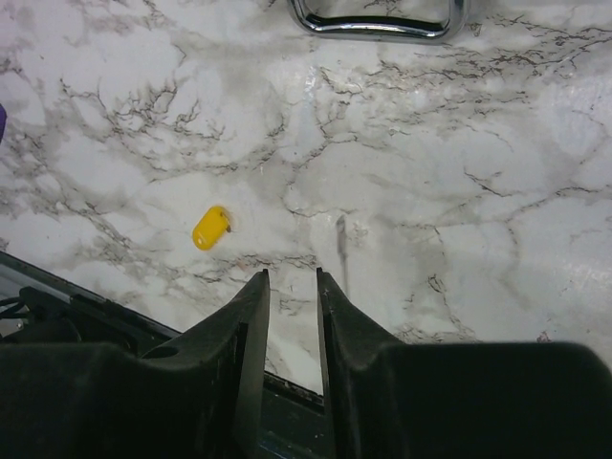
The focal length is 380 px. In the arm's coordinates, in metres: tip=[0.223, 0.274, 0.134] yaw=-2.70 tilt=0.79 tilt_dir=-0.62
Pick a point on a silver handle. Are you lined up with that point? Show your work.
Silver handle: at (354, 28)
Where the gripper would land if it went straight down: (379, 227)
Gap right in the picture ≈ -0.014 m
Gap up in the picture ≈ 0.123 m
Picture right, in the arm's axes = (cos(yaw), sin(yaw)) = (cos(-2.70), sin(-2.70)) = (-0.904, -0.427)
Picture up, in the arm's axes = (-sin(yaw), cos(yaw)) = (0.427, -0.904)
Move = gap right × picture right + gap up × picture up = -0.014 × (-0.904, -0.427) + 0.123 × (0.427, -0.904) = (0.065, -0.105) m
Goal = tip + move = (0.223, 0.274) + (0.065, -0.105) = (0.288, 0.169) m
Distance to move = √(0.065² + (-0.105)²) = 0.123 m
Lined up (within 0.02 m)? 0.123 ≥ 0.02, so no
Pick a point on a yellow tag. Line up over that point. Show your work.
Yellow tag: at (213, 224)
Where the gripper would land if it went straight down: (379, 227)
Gap right in the picture ≈ -0.138 m
Gap up in the picture ≈ -0.007 m
Picture right, in the arm's axes = (cos(yaw), sin(yaw)) = (cos(-2.70), sin(-2.70)) = (-0.904, -0.427)
Picture up, in the arm's axes = (-sin(yaw), cos(yaw)) = (0.427, -0.904)
Move = gap right × picture right + gap up × picture up = -0.138 × (-0.904, -0.427) + (-0.007) × (0.427, -0.904) = (0.122, 0.065) m
Goal = tip + move = (0.223, 0.274) + (0.122, 0.065) = (0.345, 0.339) m
Distance to move = √(0.122² + 0.065²) = 0.138 m
Lined up before the move (within 0.02 m)? 0.138 ≥ 0.02, so no
